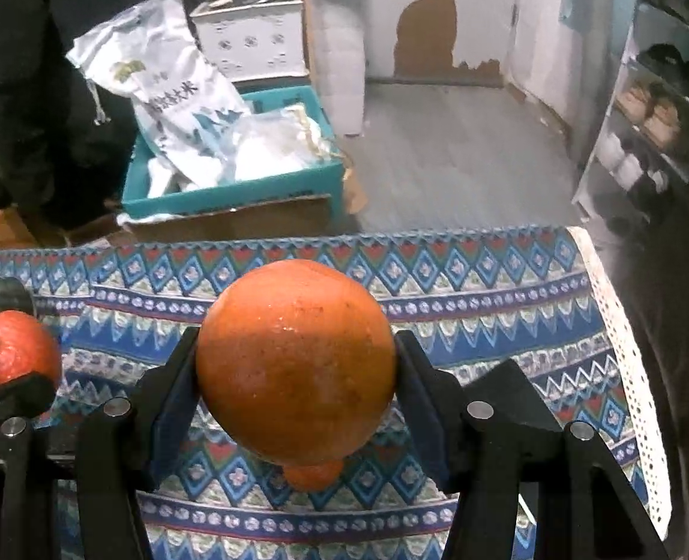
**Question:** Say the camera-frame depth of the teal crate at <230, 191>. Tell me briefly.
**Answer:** About 51.7 centimetres from the camera.

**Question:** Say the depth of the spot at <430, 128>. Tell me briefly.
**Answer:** About 127.4 centimetres from the camera.

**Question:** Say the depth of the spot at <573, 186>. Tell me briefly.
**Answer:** About 110.6 centimetres from the camera.

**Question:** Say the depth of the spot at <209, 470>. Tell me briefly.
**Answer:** About 27.7 centimetres from the camera.

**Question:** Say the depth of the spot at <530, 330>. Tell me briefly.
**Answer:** About 36.1 centimetres from the camera.

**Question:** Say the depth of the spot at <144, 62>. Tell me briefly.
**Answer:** About 45.8 centimetres from the camera.

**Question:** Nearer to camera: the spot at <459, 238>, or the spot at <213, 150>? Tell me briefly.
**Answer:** the spot at <459, 238>

